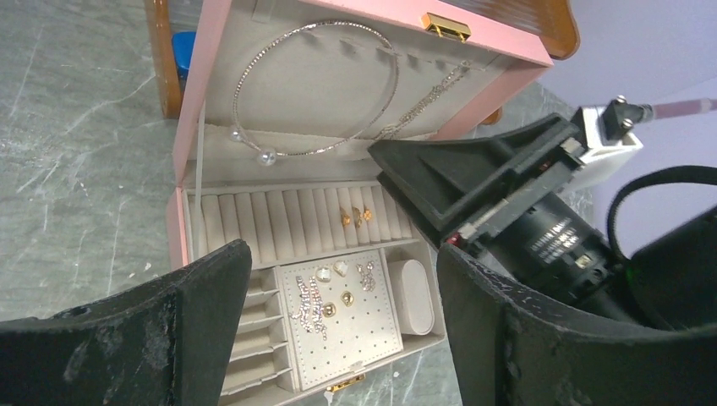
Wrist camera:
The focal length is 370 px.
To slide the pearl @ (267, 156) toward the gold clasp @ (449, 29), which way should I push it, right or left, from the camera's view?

right

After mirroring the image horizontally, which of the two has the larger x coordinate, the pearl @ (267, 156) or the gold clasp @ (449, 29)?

the pearl

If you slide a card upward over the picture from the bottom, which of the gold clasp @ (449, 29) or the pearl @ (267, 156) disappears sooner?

the pearl

